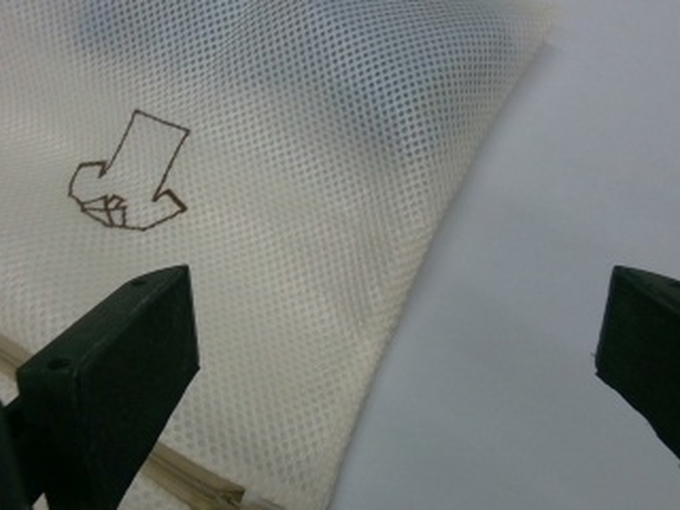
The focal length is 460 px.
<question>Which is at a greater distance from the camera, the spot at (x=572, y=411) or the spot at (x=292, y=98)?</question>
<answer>spot at (x=292, y=98)</answer>
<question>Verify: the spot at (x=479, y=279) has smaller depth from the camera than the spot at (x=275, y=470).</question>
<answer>nope</answer>
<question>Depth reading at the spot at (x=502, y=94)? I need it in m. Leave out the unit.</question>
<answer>0.245</answer>
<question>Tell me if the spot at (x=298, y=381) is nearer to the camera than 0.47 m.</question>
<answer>yep</answer>
